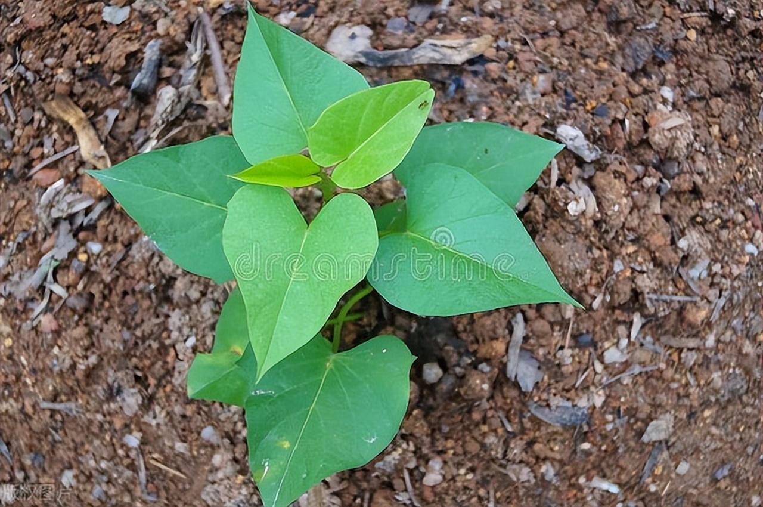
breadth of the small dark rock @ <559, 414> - 1.0 centimeters.
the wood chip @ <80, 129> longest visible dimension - 4.7 centimeters.
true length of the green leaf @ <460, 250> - 8.2 centimeters.
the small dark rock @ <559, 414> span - 3.1 centimeters.
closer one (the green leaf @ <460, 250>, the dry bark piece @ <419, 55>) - The green leaf.
